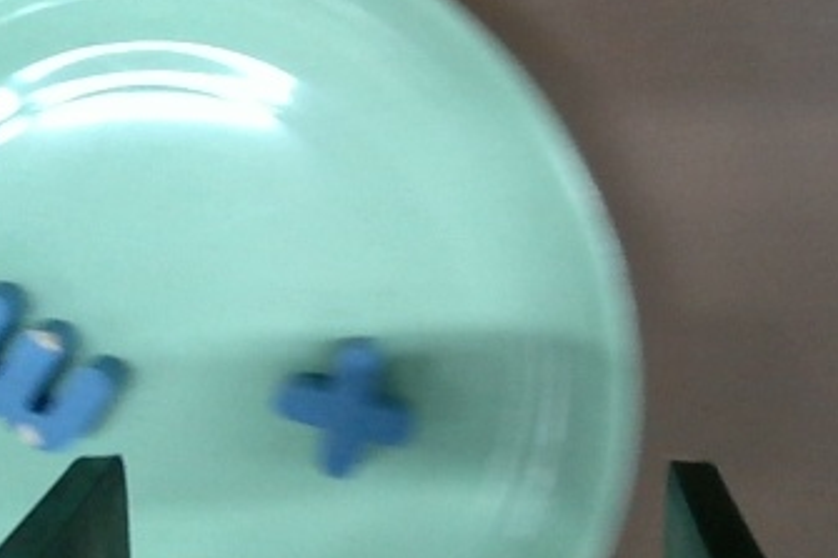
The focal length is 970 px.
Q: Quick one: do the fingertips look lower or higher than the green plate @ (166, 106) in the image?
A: lower
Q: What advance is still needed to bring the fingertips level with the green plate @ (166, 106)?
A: about 0.046 meters
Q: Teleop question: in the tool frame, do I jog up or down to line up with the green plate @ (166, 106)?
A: up
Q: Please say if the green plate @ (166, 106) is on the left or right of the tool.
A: left
